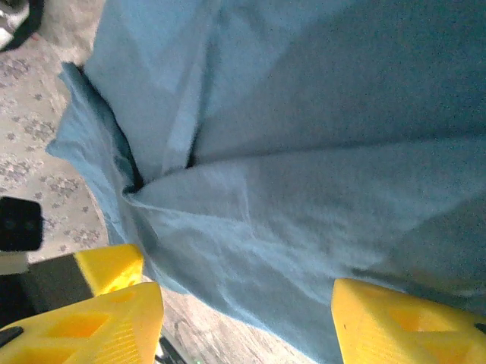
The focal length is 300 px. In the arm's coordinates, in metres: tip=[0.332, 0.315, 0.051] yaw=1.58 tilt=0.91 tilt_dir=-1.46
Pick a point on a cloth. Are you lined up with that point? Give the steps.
Cloth: at (281, 148)
Going straight down, the gripper lands at: (301, 258)
Offset right in the picture ≈ -0.018 m
Offset up in the picture ≈ 0.036 m
Picture right, in the arm's axes = (cos(yaw), sin(yaw)) = (cos(1.58), sin(1.58)) = (-0.009, 1.000)
Picture up, in the arm's axes = (-sin(yaw), cos(yaw)) = (-1.000, -0.009)
Move = offset right × picture right + offset up × picture up = -0.018 × (-0.009, 1.000) + 0.036 × (-1.000, -0.009) = (-0.036, -0.018) m
Goal = tip + move = (0.332, 0.315) + (-0.036, -0.018) = (0.296, 0.297) m
Distance to move = √((-0.036)² + (-0.018)²) = 0.040 m
Lined up (within 0.02 m)? 0.040 ≥ 0.02, so no
